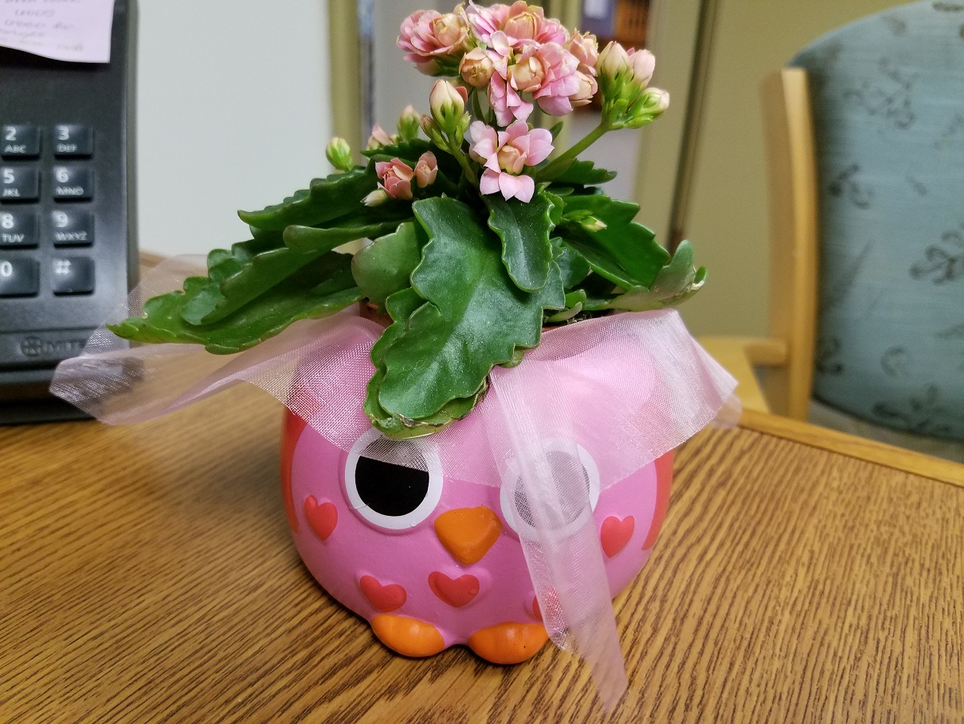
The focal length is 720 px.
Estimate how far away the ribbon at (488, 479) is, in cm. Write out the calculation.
Edges: (60, 362), (662, 523)
Real span: about 16.6 cm
Apparent span = sqrt((662 - 60)^2 + (523 - 362)^2) = 623 px
Distance from the camera = focal length * real span / apparent span = 720 * 16.6 / 623 = 19.2 cm
